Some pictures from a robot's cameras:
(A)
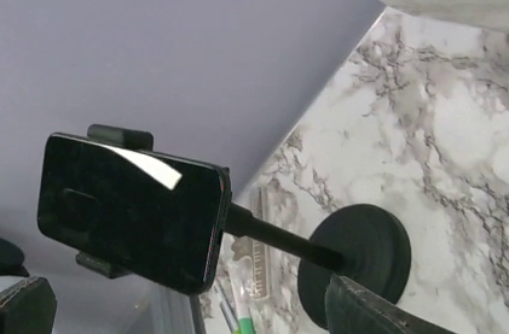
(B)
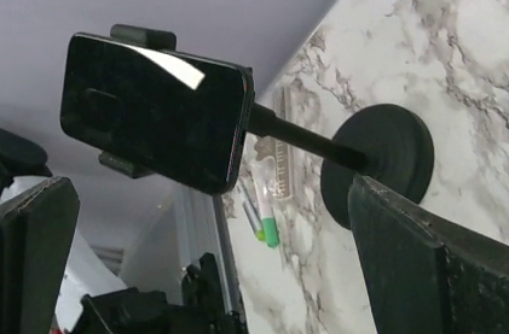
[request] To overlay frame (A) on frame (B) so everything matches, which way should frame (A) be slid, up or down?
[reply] up
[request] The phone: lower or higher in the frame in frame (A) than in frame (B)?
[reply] lower
